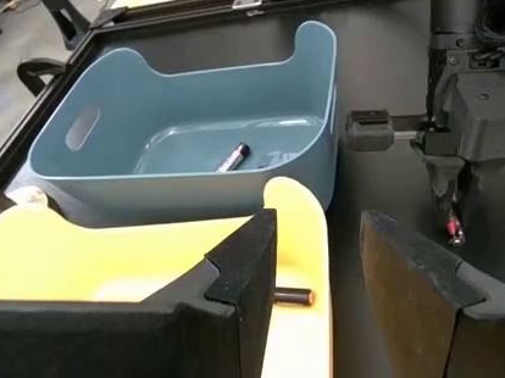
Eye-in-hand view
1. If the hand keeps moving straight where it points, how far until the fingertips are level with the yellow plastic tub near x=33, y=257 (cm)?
19.4 cm
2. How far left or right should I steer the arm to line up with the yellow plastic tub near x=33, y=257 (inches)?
8.9 in to the left
